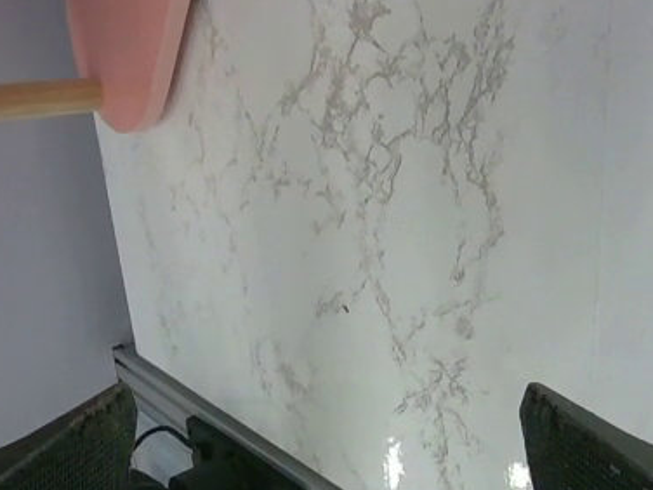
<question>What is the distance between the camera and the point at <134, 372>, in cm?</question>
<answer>about 82.0 cm</answer>
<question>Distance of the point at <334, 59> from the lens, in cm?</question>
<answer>about 41.3 cm</answer>
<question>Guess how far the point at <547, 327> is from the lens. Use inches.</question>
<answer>about 13.0 in</answer>
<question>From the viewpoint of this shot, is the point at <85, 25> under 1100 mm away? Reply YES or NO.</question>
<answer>YES</answer>
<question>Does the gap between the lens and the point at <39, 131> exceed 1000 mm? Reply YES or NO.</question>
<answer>NO</answer>
